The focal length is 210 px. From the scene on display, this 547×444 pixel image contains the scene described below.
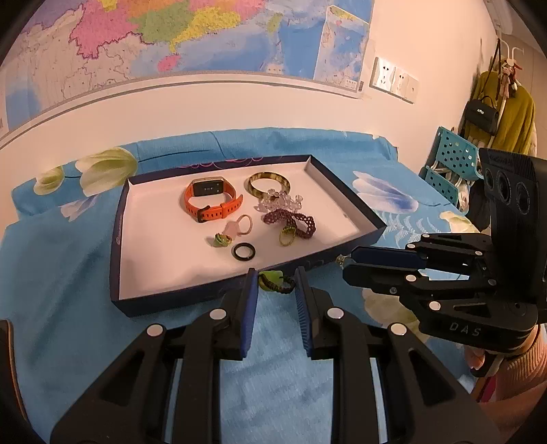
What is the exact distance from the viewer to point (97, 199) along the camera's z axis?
231 mm

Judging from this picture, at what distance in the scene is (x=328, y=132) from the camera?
1.481 ft

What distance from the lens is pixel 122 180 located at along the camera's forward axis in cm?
29.1

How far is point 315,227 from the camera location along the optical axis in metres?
0.244

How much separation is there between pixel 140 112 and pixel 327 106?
38.3 cm

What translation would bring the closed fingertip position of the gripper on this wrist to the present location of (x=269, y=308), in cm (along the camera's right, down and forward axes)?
(-0.4, 4.3, 4.4)

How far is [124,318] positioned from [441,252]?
0.888 ft

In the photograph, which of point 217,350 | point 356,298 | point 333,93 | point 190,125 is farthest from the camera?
point 333,93

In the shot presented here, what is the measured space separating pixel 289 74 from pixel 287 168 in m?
0.193

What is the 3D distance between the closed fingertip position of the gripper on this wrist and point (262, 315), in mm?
62

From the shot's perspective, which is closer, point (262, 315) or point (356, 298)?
point (262, 315)

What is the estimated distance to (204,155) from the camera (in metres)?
0.342

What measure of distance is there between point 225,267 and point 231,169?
0.528 ft

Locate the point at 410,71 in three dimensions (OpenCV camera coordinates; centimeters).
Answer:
(41.7, -45.7, 42.2)

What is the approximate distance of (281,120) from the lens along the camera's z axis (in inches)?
15.59

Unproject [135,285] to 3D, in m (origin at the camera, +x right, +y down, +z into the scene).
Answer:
(-0.131, 0.061, 0.159)

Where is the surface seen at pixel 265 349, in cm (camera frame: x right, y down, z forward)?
(-0.8, 10.4, 14.6)

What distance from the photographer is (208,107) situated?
1.031ft

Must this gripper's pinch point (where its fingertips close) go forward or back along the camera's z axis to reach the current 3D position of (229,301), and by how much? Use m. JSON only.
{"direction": "back", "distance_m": 0.038}

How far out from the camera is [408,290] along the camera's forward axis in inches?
4.10

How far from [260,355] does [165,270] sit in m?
0.118

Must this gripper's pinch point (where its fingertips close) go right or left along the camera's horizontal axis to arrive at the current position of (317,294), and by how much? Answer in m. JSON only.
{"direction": "right", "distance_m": 0.020}

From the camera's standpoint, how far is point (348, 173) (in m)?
0.389

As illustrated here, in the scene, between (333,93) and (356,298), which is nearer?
(356,298)

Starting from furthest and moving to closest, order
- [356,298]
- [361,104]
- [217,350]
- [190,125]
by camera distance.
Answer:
1. [361,104]
2. [190,125]
3. [356,298]
4. [217,350]

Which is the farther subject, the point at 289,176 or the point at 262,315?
the point at 289,176

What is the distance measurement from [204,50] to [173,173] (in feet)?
0.690
